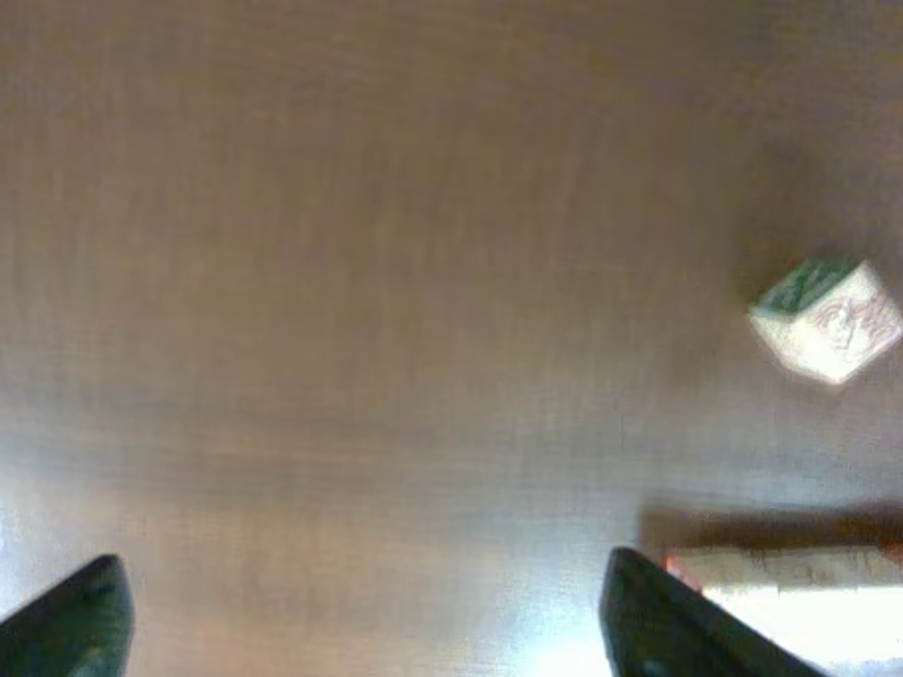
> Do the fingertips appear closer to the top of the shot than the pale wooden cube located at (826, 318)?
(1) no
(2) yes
1
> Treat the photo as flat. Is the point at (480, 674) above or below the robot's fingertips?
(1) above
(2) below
2
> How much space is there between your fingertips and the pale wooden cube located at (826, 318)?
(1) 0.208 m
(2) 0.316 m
1
